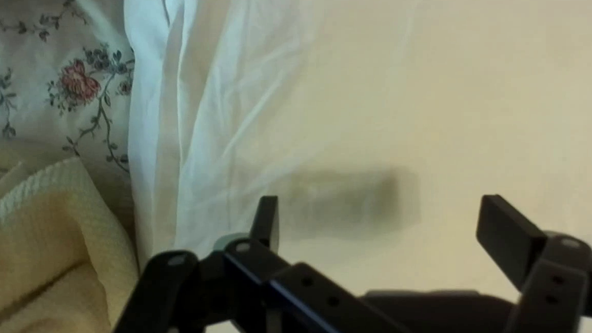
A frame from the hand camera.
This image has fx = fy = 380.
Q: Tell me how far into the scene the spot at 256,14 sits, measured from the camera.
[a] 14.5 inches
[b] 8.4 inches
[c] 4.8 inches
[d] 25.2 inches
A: b
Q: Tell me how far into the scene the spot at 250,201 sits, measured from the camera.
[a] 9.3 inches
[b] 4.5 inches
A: a
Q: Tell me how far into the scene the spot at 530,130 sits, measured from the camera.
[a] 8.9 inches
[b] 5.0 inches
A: a
